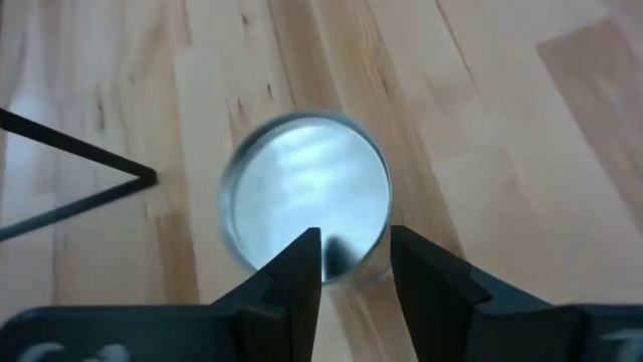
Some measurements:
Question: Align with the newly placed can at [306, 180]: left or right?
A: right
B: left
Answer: B

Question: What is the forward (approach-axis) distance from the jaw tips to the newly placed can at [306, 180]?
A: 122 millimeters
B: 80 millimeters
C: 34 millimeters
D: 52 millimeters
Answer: C

